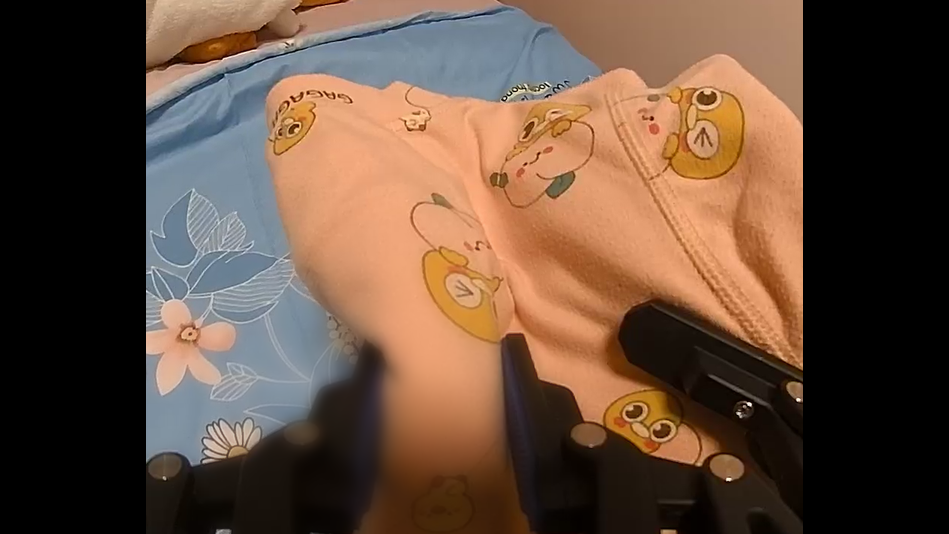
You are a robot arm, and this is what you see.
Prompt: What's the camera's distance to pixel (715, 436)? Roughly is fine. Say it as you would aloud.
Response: four inches

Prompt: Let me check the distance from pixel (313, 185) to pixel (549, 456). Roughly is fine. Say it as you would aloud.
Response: four inches

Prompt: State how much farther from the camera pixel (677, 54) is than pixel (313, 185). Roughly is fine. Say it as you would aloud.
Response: thirty-one inches

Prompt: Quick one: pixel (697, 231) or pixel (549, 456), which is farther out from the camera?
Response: pixel (697, 231)

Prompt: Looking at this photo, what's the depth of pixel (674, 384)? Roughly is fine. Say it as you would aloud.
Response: four inches

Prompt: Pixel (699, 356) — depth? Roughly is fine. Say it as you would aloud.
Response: four inches

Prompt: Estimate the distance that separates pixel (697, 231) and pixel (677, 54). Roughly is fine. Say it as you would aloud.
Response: forty inches

